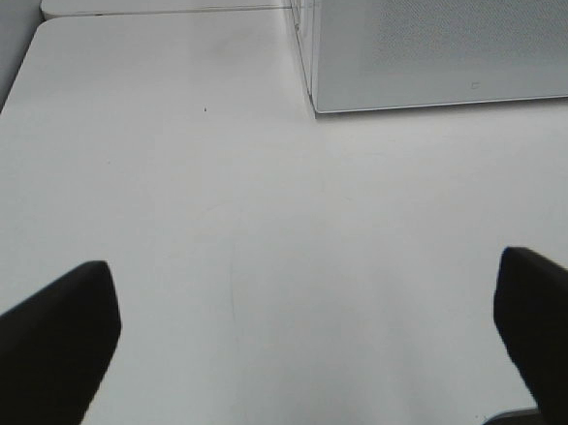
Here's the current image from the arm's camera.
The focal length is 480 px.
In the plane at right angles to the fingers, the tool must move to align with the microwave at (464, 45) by 16.1 centimetres to the right and 4.5 centimetres up.
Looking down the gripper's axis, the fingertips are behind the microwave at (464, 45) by 39.8 centimetres.
